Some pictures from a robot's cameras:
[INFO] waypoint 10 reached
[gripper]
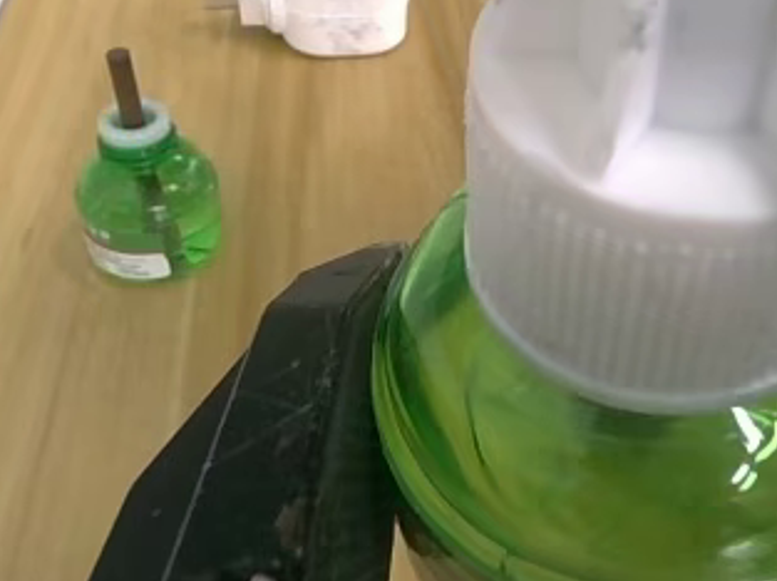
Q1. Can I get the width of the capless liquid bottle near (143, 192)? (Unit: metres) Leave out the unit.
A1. 0.036

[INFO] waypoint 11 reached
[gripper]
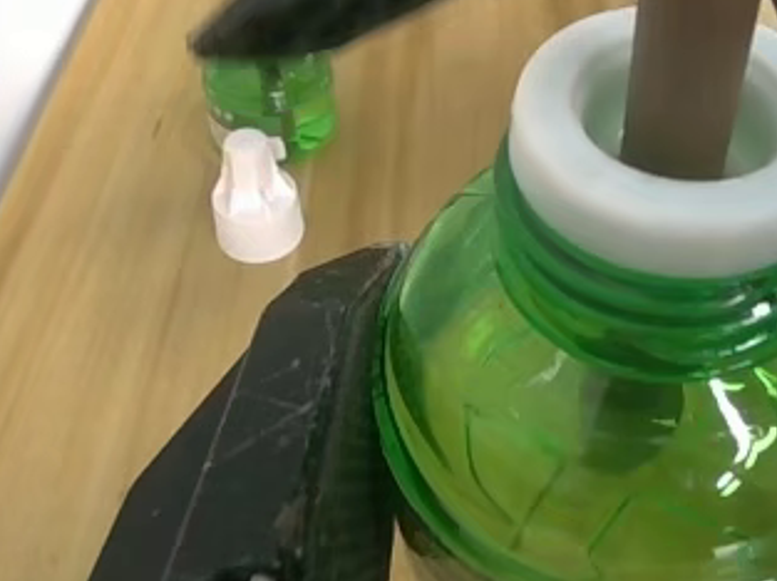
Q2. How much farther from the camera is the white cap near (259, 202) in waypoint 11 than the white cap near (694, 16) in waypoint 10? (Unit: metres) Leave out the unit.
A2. 0.236

